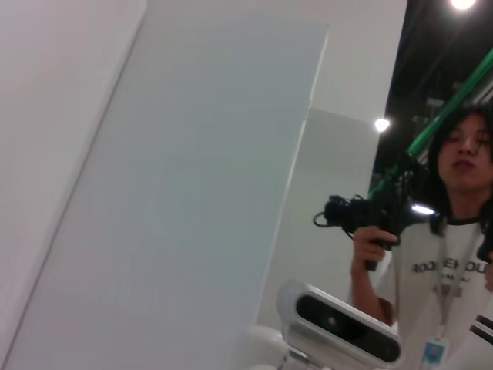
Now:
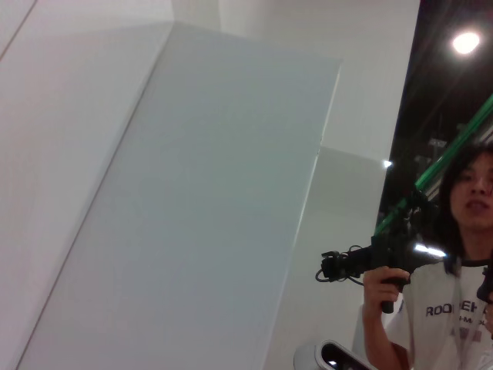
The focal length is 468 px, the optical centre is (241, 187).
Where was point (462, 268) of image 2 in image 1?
[448, 227]
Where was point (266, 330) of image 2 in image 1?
[254, 290]
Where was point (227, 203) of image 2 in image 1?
[215, 169]
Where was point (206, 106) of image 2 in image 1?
[192, 72]
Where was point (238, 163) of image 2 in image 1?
[225, 129]
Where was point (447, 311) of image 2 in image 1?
[430, 268]
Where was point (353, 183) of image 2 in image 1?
[346, 146]
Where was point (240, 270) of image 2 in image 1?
[228, 234]
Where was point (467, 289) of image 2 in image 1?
[451, 247]
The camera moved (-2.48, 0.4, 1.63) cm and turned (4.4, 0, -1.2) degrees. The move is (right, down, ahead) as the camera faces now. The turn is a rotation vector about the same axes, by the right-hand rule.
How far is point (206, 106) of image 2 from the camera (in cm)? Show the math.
Same point in image 1: (192, 72)
Lens distortion: small
With the camera's turn undone = (192, 72) rotated by (-4.4, 0, 1.2) degrees = (195, 108)
Disparity in x = 195 − 206 = -11 px
Pixels from centre = 195 − 241 = -46 px
Depth = (focal length × move right − pixels from centre × move ahead) ÷ disparity = (468 × (-2.48) − (-46) × 1.63) ÷ (-11) = (-1160.64 − (-74.98)) ÷ (-11) = -1085.66 ÷ (-11) = 98.7 cm
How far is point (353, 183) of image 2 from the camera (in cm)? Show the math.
Same point in image 1: (346, 146)
Lens distortion: small
With the camera's turn undone = (346, 146) rotated by (-4.4, 0, 1.2) degrees = (346, 184)
Disparity in x = 346 − 353 = -7 px, too small to triangulate
Depth by eye ≈ 194.3 cm
